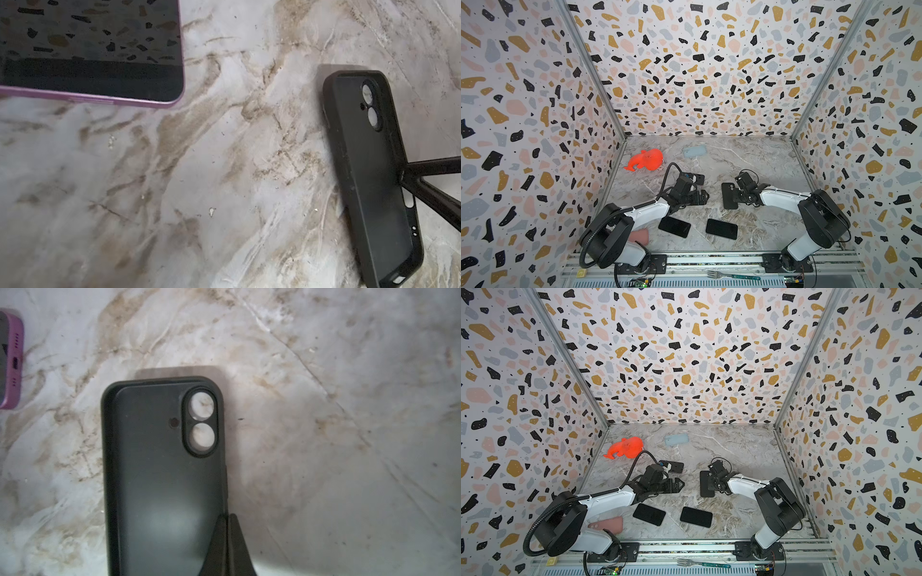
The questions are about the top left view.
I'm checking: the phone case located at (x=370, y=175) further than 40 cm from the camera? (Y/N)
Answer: N
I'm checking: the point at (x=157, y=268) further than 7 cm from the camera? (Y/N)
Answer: Y
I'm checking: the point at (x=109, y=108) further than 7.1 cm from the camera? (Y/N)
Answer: Y
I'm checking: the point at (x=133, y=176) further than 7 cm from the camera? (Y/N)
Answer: Y
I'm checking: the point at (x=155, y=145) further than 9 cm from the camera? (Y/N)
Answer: Y
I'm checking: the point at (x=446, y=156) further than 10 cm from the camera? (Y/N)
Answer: Y
